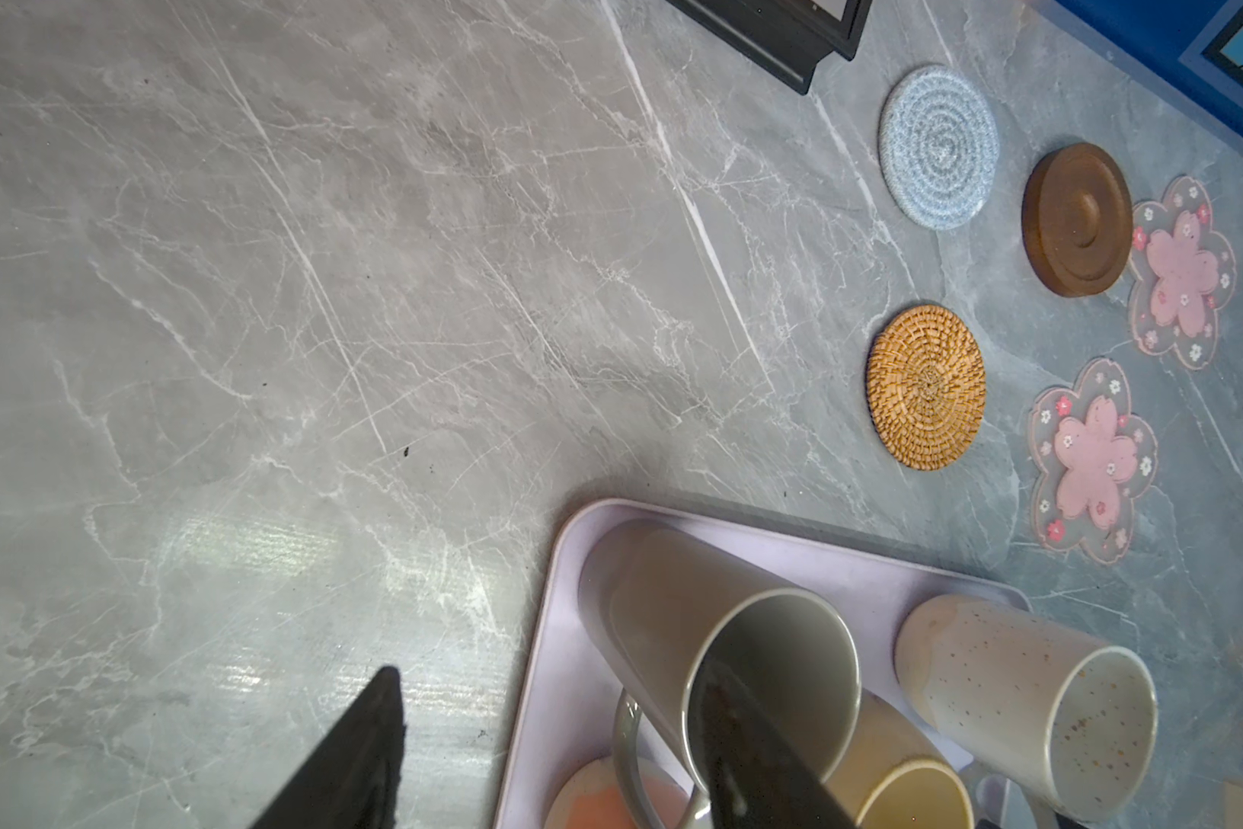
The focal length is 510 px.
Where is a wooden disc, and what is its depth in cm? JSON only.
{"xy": [1076, 197], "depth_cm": 39.6}
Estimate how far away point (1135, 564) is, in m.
0.43
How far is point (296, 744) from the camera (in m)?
0.25
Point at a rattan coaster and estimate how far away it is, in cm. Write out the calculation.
Position in the image: (924, 369)
Opposite edges: (926, 305), (926, 469)
Apparent size = 469 - 305 = 164 px
Real size ~ 10.8 cm
Distance = focal length * real size / apparent size = 510 * 10.8 / 164 = 33.6 cm
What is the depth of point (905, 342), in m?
0.35
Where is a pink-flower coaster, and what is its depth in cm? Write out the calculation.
Position in the image: (1091, 445)
Opposite edges: (1089, 363), (1097, 561)
Apparent size = sqrt((1097 - 1089)**2 + (561 - 363)**2) = 198 px
Real size ~ 15.1 cm
Distance = focal length * real size / apparent size = 510 * 15.1 / 198 = 38.9 cm
